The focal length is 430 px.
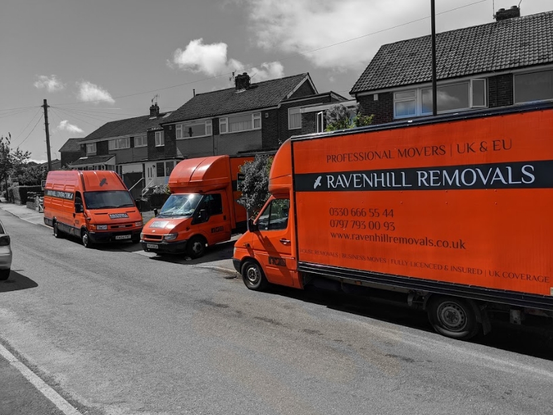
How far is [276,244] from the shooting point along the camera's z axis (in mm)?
8547

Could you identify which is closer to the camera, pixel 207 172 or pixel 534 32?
pixel 207 172

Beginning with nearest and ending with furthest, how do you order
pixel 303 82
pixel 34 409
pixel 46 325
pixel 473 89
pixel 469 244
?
pixel 34 409, pixel 469 244, pixel 46 325, pixel 473 89, pixel 303 82

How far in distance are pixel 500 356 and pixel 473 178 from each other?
2319mm

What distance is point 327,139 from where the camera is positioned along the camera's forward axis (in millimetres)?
7406

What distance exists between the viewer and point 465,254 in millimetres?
5756

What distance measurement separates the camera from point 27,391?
14.8 ft

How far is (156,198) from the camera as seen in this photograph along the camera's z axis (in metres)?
25.3

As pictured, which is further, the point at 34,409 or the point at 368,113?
the point at 368,113

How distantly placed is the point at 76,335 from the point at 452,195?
18.7ft

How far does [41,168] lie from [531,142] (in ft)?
178

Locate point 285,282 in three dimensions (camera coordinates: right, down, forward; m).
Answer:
(0.19, 1.48, 8.45)

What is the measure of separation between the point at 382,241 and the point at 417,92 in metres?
13.0

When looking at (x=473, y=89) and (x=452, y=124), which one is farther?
(x=473, y=89)

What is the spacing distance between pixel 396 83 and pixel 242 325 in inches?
567

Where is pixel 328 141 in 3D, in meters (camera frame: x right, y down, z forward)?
(0.89, -1.13, 7.38)

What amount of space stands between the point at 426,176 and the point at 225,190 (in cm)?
902

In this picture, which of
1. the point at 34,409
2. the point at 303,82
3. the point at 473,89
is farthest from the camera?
the point at 303,82

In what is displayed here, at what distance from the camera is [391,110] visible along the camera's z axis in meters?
18.3

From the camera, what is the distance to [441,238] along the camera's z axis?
598 centimetres

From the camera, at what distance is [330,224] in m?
7.39

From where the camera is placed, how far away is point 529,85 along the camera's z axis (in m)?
15.8

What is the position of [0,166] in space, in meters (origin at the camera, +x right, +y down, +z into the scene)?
(-31.34, -4.70, 48.68)
